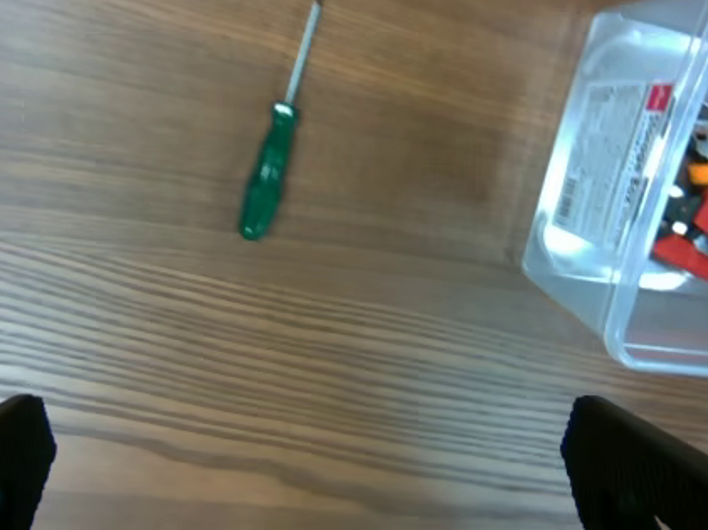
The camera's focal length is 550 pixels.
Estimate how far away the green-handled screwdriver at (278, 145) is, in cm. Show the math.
Actual size ≈ 12.7 cm
Endpoints: (249, 240), (322, 5)
Apparent size = sqrt((322 - 249)^2 + (240 - 5)^2) = 246 px
Depth = focal length * actual size / apparent size = 550 * 12.7 / 246 = 28.4 cm
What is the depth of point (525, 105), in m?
0.314
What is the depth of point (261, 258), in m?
0.308
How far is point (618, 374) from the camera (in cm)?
38.0
